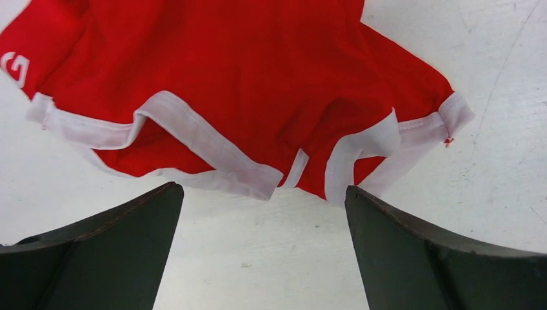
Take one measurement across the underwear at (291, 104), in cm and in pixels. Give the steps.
Real size ≈ 27.1 cm
Opposite edges: (31, 104), (467, 104)
Size in the image = 467 − 31 = 436 px
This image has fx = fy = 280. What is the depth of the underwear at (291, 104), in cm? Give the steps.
Depth = focal length × real size / size in the image = 280 × 27.1 / 436 = 17.4 cm
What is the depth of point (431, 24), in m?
0.164
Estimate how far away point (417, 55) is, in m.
0.170
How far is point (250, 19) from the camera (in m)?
0.147
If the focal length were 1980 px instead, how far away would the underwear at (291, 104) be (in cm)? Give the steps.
Depth = focal length × real size / size in the image = 1980 × 27.1 / 436 = 123.1 cm
